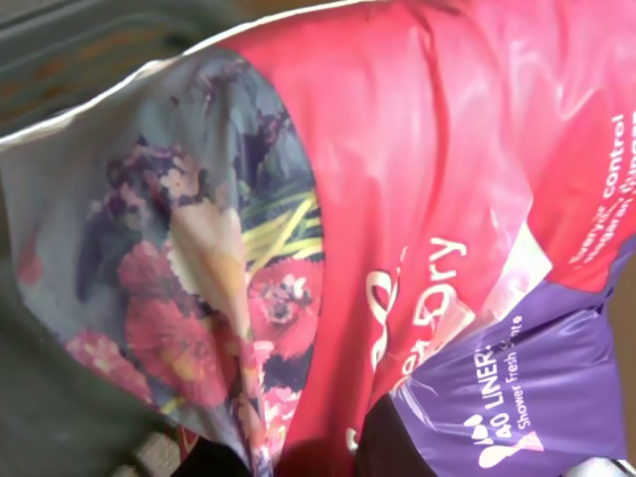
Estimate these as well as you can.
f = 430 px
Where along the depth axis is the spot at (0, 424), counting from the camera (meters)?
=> 0.362 meters
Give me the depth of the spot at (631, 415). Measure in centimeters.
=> 58.9 centimeters
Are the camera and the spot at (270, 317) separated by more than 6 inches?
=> No
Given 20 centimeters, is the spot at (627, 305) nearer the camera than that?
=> No
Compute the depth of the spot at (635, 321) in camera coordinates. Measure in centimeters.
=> 49.1 centimeters
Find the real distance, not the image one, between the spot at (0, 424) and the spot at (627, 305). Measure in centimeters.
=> 63.8 centimeters
